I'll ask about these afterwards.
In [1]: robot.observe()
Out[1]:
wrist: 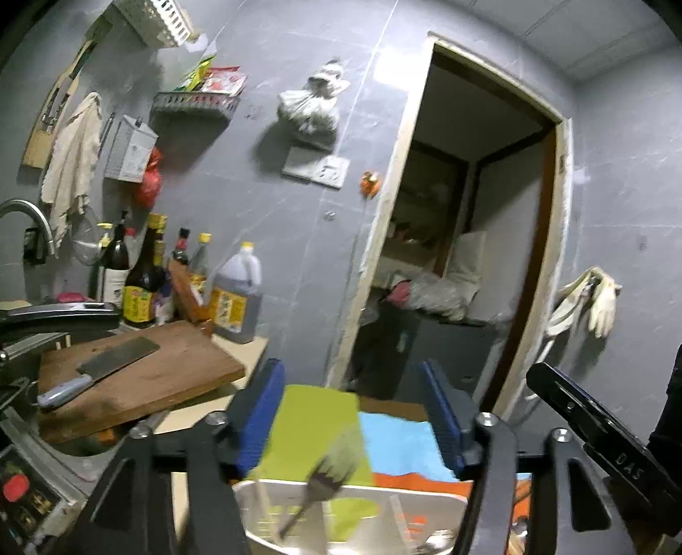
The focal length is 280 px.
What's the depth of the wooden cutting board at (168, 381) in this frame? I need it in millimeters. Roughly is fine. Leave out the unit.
340
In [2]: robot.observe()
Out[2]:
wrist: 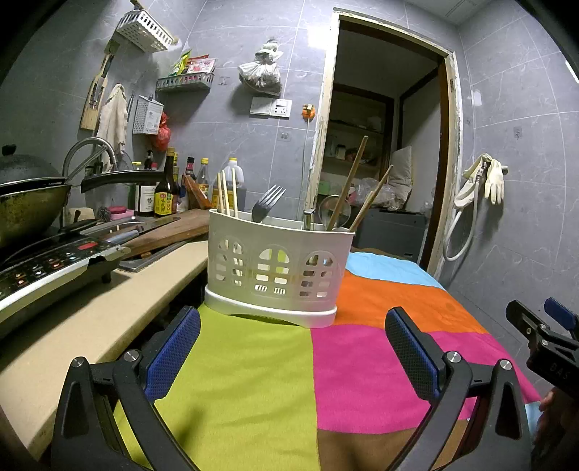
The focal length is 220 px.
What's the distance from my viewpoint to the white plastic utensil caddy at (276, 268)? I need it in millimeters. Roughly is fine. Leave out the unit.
255
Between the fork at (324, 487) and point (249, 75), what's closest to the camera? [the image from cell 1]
fork at (324, 487)
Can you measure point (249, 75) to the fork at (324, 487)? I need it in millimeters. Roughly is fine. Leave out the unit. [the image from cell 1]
996
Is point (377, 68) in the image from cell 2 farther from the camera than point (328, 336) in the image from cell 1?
yes
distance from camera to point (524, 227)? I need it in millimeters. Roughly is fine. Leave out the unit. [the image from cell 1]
1244
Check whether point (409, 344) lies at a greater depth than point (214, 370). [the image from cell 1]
yes
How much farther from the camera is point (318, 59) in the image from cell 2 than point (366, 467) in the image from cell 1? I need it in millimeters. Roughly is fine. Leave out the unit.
428
